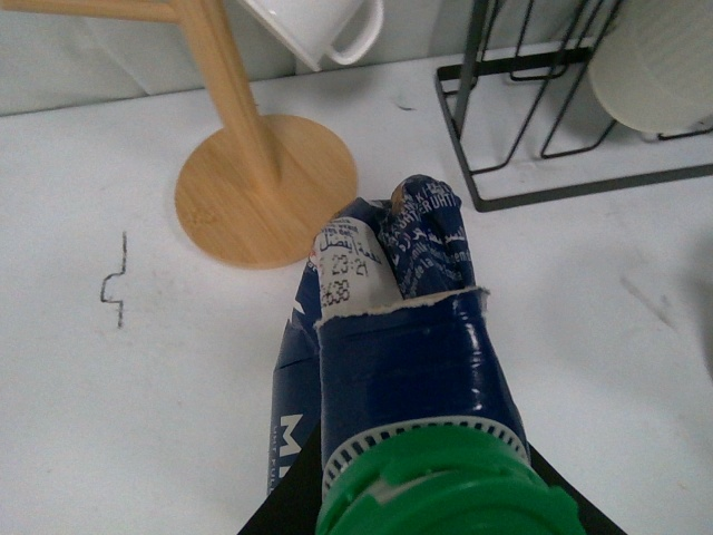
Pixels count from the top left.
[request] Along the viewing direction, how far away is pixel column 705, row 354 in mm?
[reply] Estimated at 251 mm.
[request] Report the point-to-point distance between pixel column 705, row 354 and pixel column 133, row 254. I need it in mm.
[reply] Close to 359 mm.
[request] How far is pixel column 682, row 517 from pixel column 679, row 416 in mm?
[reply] It's about 50 mm.
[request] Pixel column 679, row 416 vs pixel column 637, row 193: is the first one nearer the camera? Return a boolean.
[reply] true
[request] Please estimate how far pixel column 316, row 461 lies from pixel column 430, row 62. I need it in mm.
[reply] Somewhere around 365 mm.
